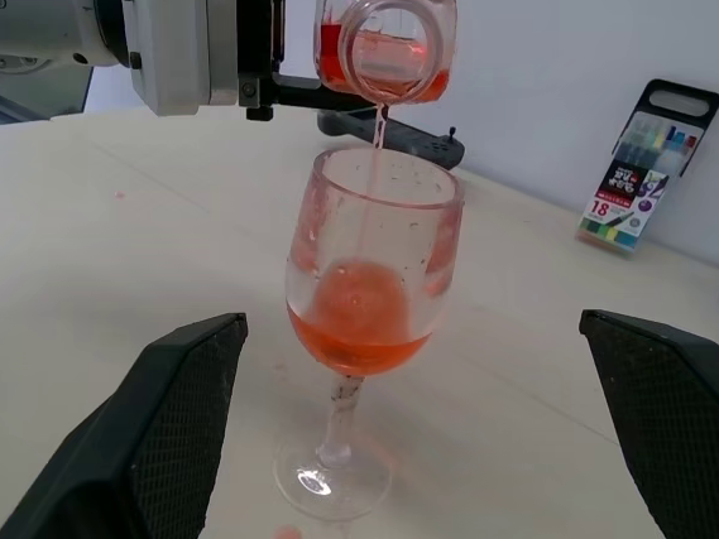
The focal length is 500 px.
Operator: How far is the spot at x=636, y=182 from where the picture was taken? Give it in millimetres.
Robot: 557 mm
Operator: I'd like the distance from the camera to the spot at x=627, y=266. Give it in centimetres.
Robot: 55.4 cm
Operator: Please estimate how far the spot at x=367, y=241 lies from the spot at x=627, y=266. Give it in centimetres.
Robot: 47.1 cm
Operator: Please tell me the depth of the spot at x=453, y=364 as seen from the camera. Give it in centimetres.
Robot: 36.2 cm
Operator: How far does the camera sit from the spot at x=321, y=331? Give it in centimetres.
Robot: 21.2 cm
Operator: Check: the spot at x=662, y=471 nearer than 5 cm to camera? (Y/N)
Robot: N
